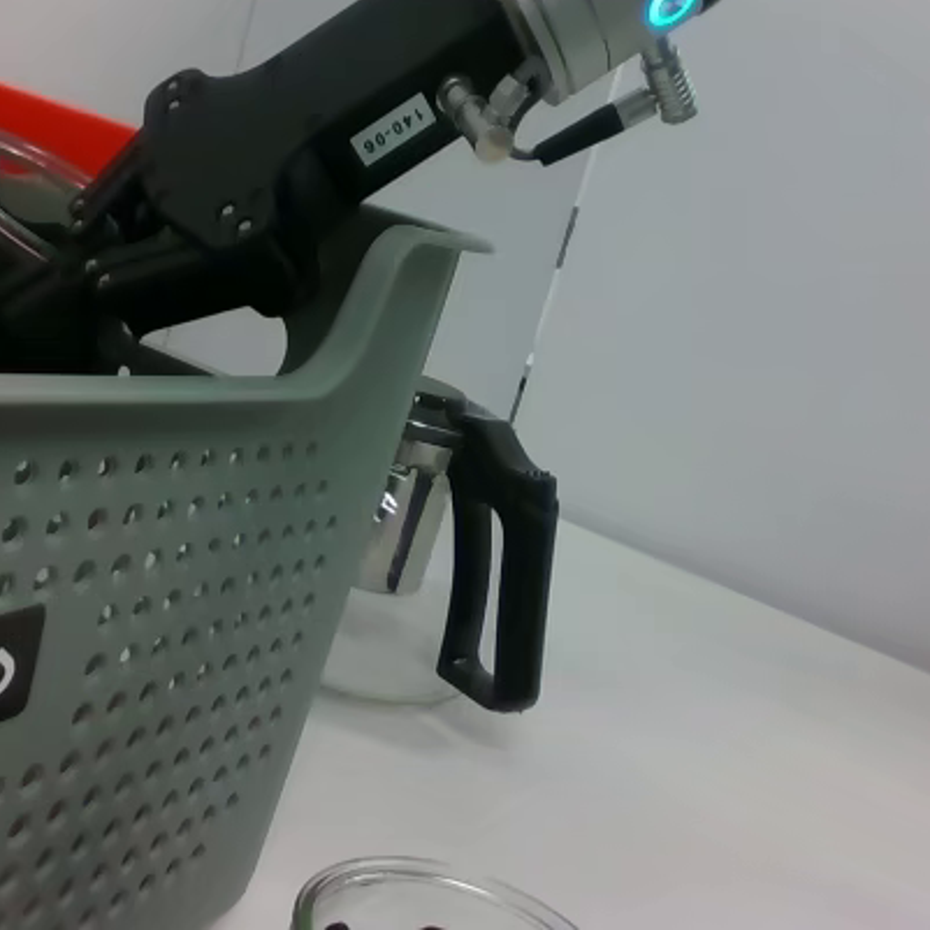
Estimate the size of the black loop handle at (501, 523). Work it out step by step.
True span ≈ 10.8 cm
Opposite edges: (492, 708), (506, 423)
Apparent span = √((506 - 492)² + (708 - 423)²) = 285 px
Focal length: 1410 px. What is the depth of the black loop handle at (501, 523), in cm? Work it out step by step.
Depth = focal length · true span / apparent span = 1410 · 10.8 / 285 = 53.4 cm
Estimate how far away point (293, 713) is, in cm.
36.2
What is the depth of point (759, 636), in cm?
80.5
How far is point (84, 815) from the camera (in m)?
0.289
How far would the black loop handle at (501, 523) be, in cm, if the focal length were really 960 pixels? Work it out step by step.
Depth = focal length · true span / apparent span = 960 · 10.8 / 285 = 36.4 cm
